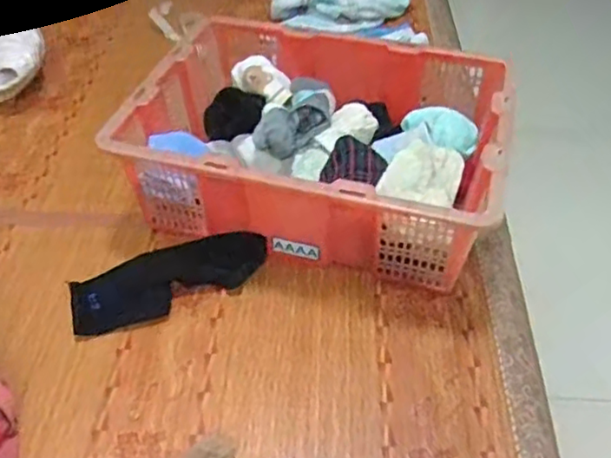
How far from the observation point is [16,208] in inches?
34.80

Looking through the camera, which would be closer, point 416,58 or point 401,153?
point 401,153

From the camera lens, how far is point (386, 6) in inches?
47.52

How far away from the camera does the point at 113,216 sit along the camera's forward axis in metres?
0.860

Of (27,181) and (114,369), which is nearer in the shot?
(114,369)

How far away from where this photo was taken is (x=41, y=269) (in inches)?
31.62

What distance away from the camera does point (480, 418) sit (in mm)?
669

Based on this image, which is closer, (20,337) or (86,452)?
(86,452)

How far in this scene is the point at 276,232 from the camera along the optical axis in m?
0.780

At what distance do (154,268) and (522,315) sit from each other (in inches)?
17.80

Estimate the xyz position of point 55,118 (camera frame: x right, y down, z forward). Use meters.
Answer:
(-0.399, -0.177, 1.017)

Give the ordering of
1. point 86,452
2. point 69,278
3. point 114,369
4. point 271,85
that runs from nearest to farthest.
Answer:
point 86,452, point 114,369, point 69,278, point 271,85

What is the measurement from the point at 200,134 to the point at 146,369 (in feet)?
1.219

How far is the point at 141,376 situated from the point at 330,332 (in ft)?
0.714

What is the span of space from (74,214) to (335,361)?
0.420 meters

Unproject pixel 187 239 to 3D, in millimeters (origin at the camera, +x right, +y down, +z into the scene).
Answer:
(-152, 14, 815)

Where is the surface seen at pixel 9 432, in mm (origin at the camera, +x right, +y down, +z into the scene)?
(-295, 203, 634)

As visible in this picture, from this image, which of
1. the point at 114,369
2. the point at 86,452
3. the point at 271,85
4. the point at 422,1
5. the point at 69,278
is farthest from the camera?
the point at 422,1

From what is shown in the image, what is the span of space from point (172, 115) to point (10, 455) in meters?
0.456

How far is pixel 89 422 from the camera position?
66.1cm

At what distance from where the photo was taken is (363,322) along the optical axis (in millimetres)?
751

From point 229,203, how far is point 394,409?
0.302 metres

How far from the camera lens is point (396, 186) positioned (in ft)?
2.466
